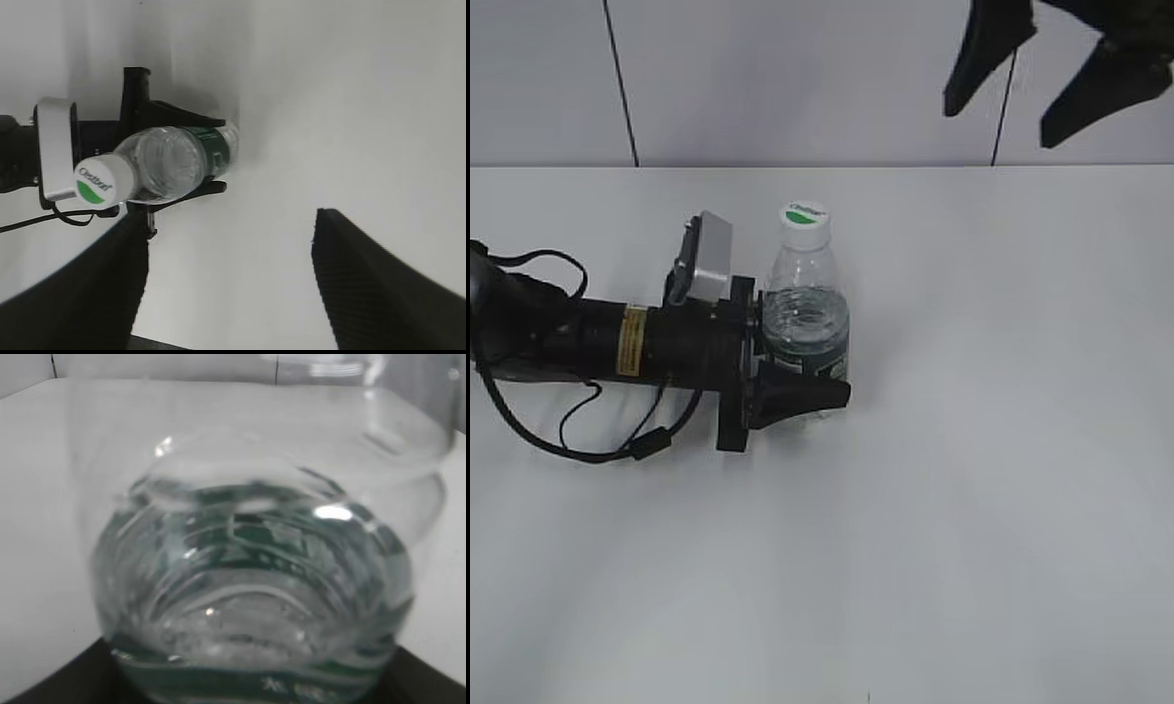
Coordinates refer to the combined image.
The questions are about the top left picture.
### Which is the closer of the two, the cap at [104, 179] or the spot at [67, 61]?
The cap at [104, 179]

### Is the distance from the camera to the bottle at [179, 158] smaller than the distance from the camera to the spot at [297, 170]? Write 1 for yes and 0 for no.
1

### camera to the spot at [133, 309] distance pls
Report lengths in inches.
4.2 inches

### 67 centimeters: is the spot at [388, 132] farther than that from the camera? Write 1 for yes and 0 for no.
0

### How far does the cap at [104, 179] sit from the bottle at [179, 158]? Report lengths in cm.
7.4 centimeters

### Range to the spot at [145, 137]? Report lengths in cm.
28.9 centimeters

